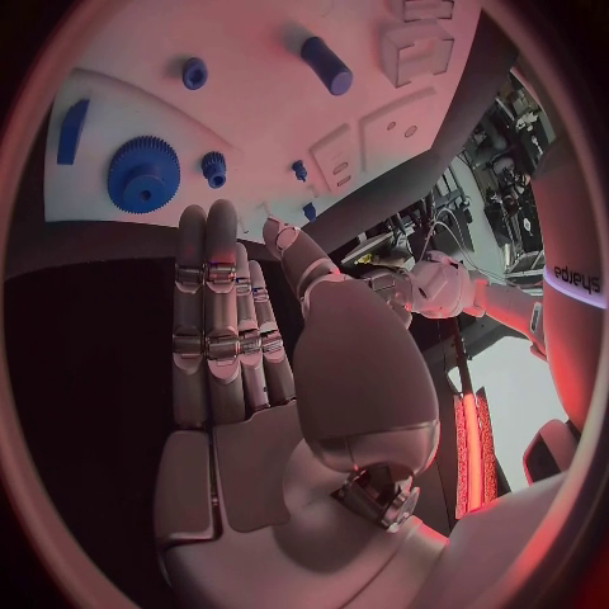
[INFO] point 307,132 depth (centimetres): 14.2
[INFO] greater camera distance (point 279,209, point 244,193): point 279,209
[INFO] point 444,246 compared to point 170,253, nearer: point 170,253
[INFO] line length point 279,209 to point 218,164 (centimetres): 14.6
